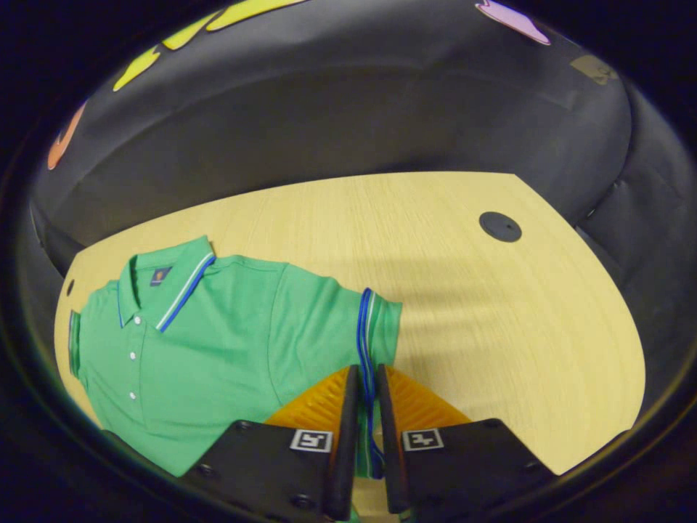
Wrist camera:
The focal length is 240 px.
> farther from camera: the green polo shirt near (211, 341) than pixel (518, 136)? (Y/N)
N
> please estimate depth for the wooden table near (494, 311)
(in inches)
The wooden table near (494, 311) sits about 5.6 inches away.
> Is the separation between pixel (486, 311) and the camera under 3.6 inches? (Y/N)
N
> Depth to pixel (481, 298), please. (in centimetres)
It's about 15.3 centimetres away.
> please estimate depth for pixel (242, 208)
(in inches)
Close to 11.1 inches.
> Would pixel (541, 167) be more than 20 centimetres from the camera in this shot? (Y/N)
Y
